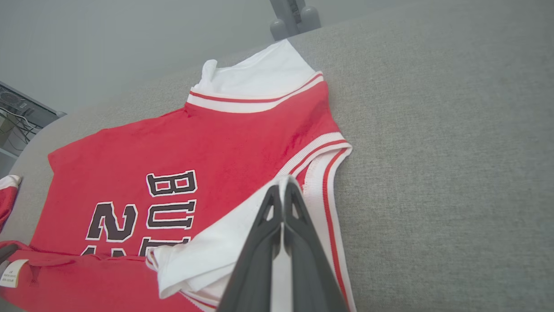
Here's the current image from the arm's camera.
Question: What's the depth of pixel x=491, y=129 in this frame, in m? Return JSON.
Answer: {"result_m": 0.152}

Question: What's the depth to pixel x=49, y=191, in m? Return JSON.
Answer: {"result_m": 0.289}

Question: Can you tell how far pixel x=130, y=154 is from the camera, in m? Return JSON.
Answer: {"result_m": 0.259}

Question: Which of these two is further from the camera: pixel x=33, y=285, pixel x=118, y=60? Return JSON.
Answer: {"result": "pixel x=118, y=60"}

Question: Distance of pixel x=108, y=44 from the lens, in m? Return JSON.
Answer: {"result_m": 0.609}

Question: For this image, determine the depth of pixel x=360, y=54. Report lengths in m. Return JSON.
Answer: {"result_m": 0.230}

